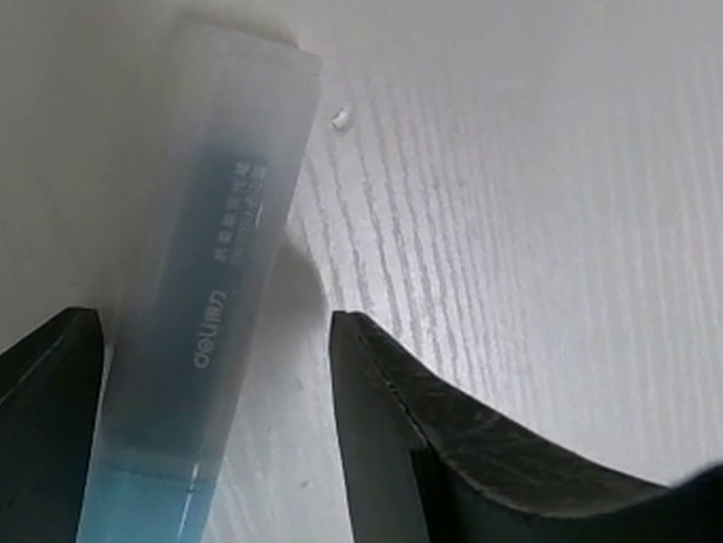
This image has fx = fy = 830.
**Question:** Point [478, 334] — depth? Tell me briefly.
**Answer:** Along the camera's viewing axis, point [478, 334] is 0.173 m out.

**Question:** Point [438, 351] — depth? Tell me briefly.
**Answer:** Along the camera's viewing axis, point [438, 351] is 0.172 m out.

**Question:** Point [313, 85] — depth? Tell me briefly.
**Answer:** Along the camera's viewing axis, point [313, 85] is 0.149 m out.

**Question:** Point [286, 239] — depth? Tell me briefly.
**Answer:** Along the camera's viewing axis, point [286, 239] is 0.155 m out.

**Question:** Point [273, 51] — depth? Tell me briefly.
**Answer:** Along the camera's viewing axis, point [273, 51] is 0.145 m out.

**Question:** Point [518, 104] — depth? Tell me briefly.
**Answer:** Along the camera's viewing axis, point [518, 104] is 0.162 m out.

